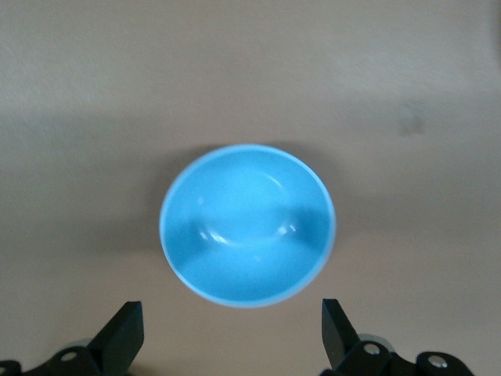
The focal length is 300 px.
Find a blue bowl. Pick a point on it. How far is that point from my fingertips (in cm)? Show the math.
Where the fingertips would meet: pixel (233, 306), depth ≈ 16.4 cm
Blue bowl: pixel (247, 217), depth ≈ 27.8 cm
Forward = object depth - fingertip depth = 27.8 - 16.4 = 11.4 cm
Right of the fingertips ≈ 0.6 cm
Down from the fingertips ≈ -3.9 cm
Straight-line distance = √(forward² + right² + down²) = √(11.4² + 0.6² + (-3.9)²) = 12.1 cm
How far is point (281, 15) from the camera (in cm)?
24.2
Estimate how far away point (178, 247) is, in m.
0.242
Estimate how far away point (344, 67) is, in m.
0.257
